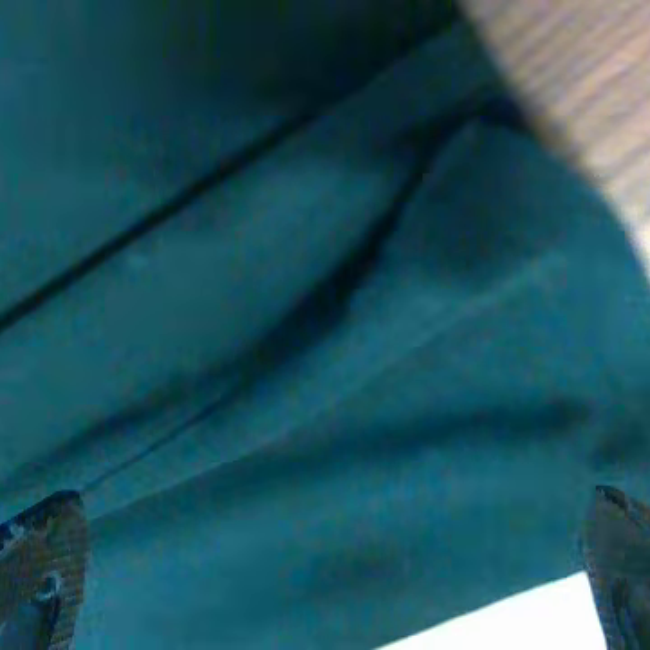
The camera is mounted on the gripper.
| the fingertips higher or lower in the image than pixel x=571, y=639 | Higher. |
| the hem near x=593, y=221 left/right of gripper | Right. |
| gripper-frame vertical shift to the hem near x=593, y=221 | Up by 3 centimetres. |
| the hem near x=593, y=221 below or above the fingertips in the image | Above. |
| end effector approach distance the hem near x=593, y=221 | 7 centimetres. |
